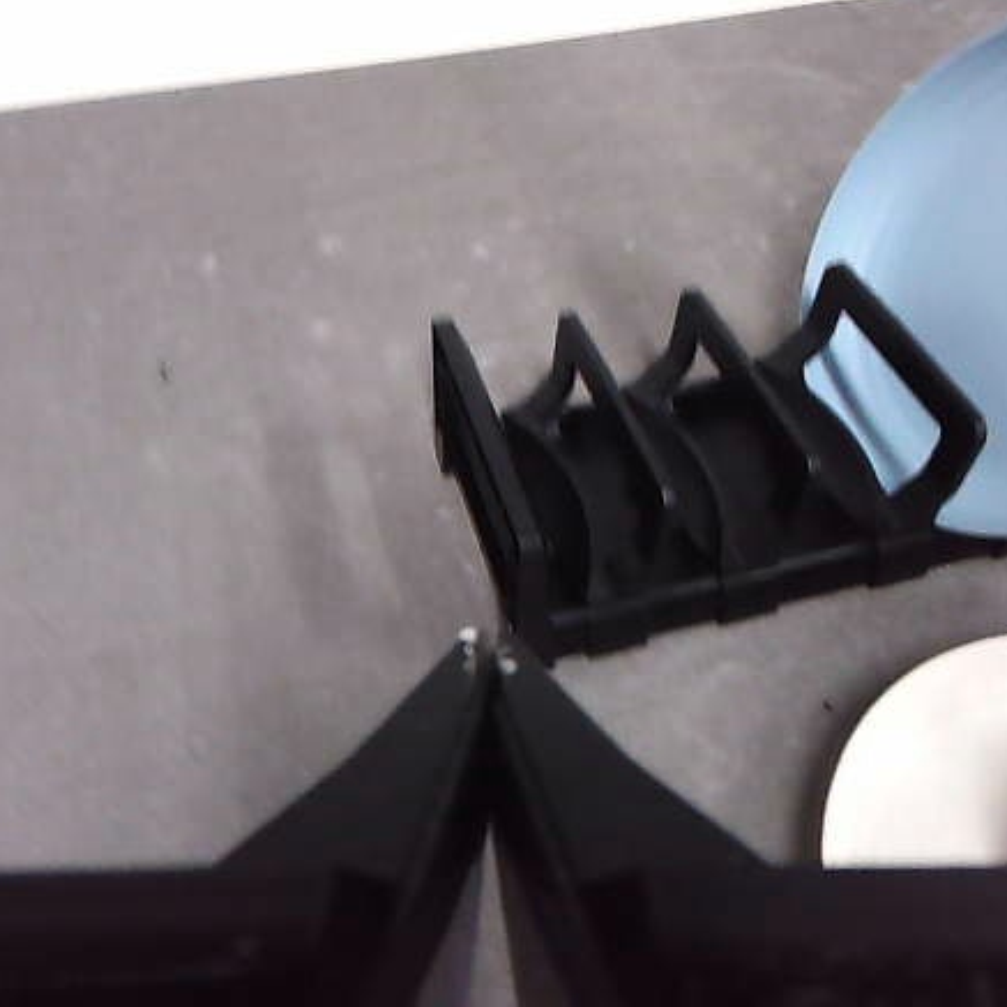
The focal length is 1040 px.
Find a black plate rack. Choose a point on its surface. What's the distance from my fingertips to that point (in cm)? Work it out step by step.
Where the fingertips would meet: at (486, 666), depth ≈ 13.3 cm
Black plate rack: at (671, 501), depth ≈ 35.4 cm
Forward = object depth - fingertip depth = 35.4 - 13.3 = 22.1 cm
Right of the fingertips ≈ 6.2 cm
Down from the fingertips ≈ -1.1 cm
Total distance = sqrt(forward^2 + right^2 + down^2) = sqrt(22.1^2 + 6.2^2 + (-1.1)^2) = 23.0 cm
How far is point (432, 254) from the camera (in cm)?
57.5
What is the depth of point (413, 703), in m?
0.11
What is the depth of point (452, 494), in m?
0.45
